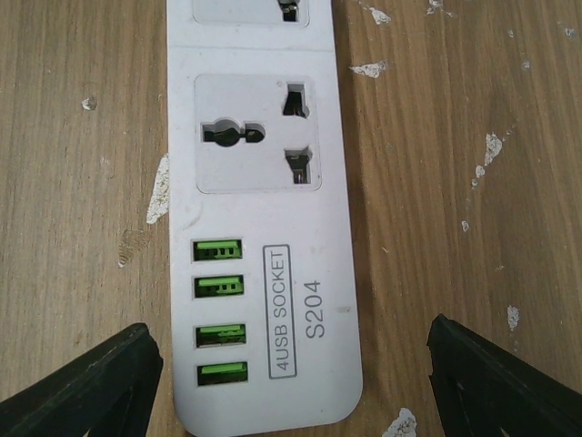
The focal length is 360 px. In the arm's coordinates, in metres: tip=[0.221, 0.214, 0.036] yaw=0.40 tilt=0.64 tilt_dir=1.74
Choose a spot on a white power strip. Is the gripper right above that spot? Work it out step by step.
White power strip: at (265, 339)
Spot straight below the gripper: (294, 342)
Error right in the image ≈ -0.007 m
Error up in the image ≈ 0.001 m
Image right, in the arm's axes = (cos(yaw), sin(yaw)) = (cos(0.40), sin(0.40)) = (0.921, 0.389)
Image up, in the arm's axes = (-sin(yaw), cos(yaw)) = (-0.389, 0.921)
Move = error right · image right + error up · image up = -0.007 · (0.921, 0.389) + 0.001 · (-0.389, 0.921) = (-0.007, -0.002) m
New position = tip + move = (0.221, 0.214) + (-0.007, -0.002) = (0.214, 0.212) m
Distance to move = √((-0.007)² + (-0.002)²) = 0.007 m
Lined up (within 0.02 m)? 0.007 < 0.02, so yes
